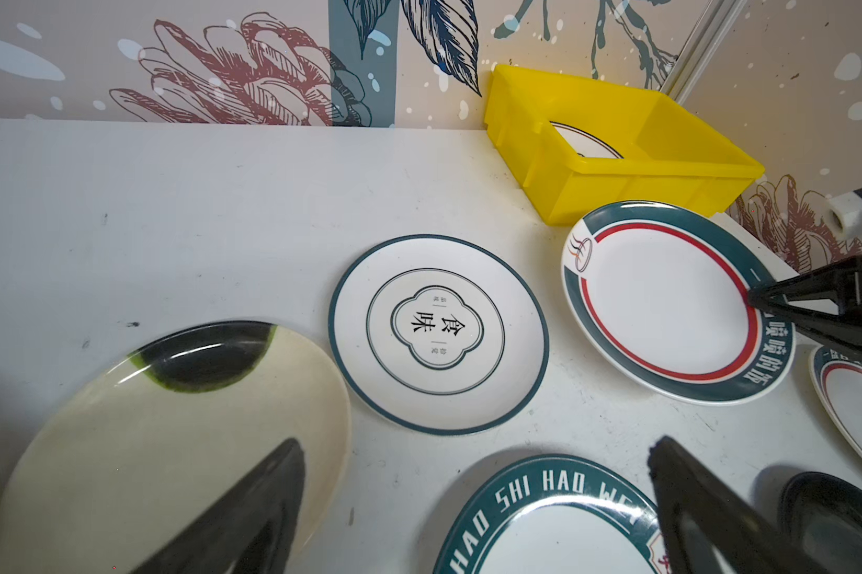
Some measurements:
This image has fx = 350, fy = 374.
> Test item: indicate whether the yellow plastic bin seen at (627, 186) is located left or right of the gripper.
Right.
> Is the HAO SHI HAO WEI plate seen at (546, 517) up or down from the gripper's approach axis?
Down.
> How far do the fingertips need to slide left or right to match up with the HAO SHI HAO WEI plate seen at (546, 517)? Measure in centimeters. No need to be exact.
5 cm right.
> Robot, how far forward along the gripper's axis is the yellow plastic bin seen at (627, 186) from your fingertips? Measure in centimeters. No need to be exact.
36 cm.
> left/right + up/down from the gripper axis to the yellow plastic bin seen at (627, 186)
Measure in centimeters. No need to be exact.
19 cm right, then 4 cm down.
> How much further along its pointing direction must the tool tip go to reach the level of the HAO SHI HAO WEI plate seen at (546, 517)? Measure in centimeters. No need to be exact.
7 cm.
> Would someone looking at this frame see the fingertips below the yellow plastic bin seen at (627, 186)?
Yes.
